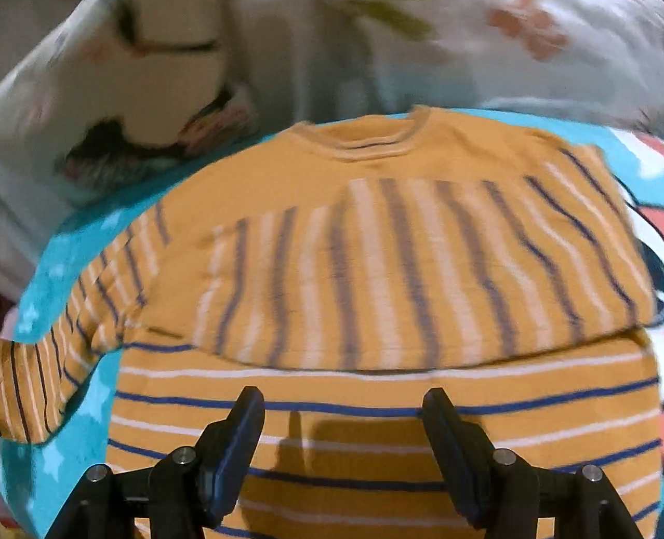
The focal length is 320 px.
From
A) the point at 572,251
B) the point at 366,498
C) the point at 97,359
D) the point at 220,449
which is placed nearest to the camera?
the point at 220,449

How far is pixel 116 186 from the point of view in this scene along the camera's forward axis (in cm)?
35.2

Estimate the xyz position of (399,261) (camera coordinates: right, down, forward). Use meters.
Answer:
(0.042, -0.005, 0.197)

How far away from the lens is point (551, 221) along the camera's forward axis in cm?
19.0

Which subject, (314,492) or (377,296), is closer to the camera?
(314,492)

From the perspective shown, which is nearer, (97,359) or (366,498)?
(366,498)

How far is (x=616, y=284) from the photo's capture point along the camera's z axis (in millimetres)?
151

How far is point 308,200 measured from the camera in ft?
0.801

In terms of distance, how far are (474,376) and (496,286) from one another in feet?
0.192

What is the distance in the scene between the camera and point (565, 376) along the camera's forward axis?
0.143 meters

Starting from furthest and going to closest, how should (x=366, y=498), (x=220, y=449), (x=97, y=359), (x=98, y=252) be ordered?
(x=98, y=252) → (x=97, y=359) → (x=366, y=498) → (x=220, y=449)

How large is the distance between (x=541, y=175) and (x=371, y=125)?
152 mm

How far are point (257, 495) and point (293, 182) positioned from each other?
22.9 centimetres

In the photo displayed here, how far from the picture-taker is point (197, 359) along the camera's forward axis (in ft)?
0.672

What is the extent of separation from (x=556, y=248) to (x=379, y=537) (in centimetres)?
20.9

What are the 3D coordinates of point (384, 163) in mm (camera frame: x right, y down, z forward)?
(42, -88, 252)

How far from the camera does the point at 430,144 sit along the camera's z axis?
0.252 metres

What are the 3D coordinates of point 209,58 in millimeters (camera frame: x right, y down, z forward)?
(-133, -232, 275)

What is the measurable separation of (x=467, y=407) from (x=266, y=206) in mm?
205

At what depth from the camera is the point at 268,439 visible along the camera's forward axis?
0.163m

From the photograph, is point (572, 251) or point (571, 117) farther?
point (571, 117)

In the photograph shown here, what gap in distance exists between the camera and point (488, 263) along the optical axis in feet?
0.622

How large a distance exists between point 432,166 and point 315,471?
0.231 m
